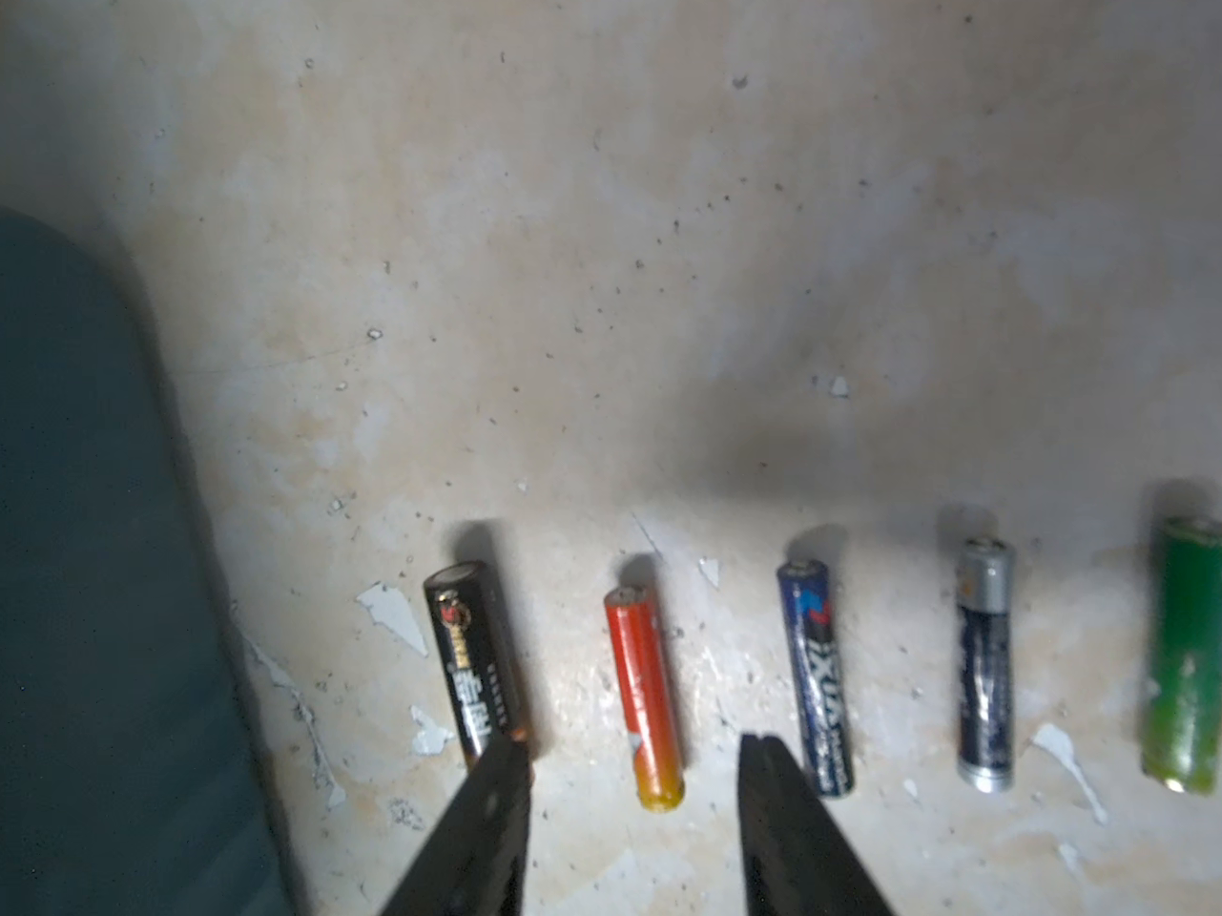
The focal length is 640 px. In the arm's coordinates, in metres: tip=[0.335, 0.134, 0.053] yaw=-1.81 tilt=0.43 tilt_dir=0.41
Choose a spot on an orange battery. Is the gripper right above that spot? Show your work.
Orange battery: at (627, 602)
Going straight down, the gripper lands at: (684, 640)
Error right in the picture: about -0.010 m
Error up in the picture: about 0.011 m
Picture right, in the arm's axes = (cos(yaw), sin(yaw)) = (cos(-1.81), sin(-1.81)) = (-0.237, -0.972)
Picture up, in the arm's axes = (-sin(yaw), cos(yaw)) = (0.972, -0.237)
Move = error right * picture right + error up * picture up = -0.010 * (-0.237, -0.972) + 0.011 * (0.972, -0.237) = (0.013, 0.007) m
Target = tip + move = (0.335, 0.134) + (0.013, 0.007) = (0.348, 0.141) m
Distance to move = sqrt(0.013^2 + 0.007^2) = 0.015 m
Lined up (within 0.02 m)? 0.015 < 0.02, so yes
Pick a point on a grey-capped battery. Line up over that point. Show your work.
Grey-capped battery: at (983, 567)
Going straight down, the gripper lands at: (684, 640)
Error right in the picture: about 0.054 m
Error up in the picture: about 0.023 m
Picture right, in the arm's axes = (cos(yaw), sin(yaw)) = (cos(-1.81), sin(-1.81)) = (-0.237, -0.972)
Picture up, in the arm's axes = (-sin(yaw), cos(yaw)) = (0.972, -0.237)
Move = error right * picture right + error up * picture up = 0.054 * (-0.237, -0.972) + 0.023 * (0.972, -0.237) = (0.010, -0.058) m
Target = tip + move = (0.335, 0.134) + (0.010, -0.058) = (0.345, 0.076) m
Distance to move = sqrt(0.010^2 + (-0.058)^2) = 0.059 m
Lined up already (within 0.02 m)? 0.059 >= 0.02, so no
